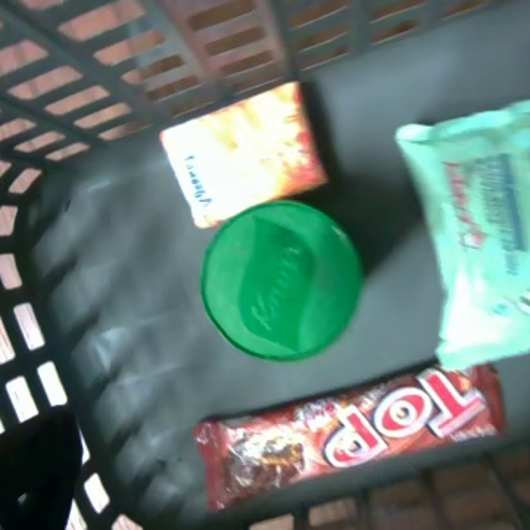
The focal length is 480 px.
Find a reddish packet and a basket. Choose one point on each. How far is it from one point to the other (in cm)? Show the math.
Reddish packet: at (432, 410), depth ≈ 26.4 cm
Basket: at (9, 220), depth ≈ 26.0 cm
Offset across the image ≈ 25.5 cm
Depth offset = 26.4 - 26.0 = 0.4 cm
Total distance = √(offset across the image² + depth offset²) = √(25.5² + 0.4²) = 25.5 cm
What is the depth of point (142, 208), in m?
0.276
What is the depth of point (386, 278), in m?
0.273
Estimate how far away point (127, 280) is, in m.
0.283
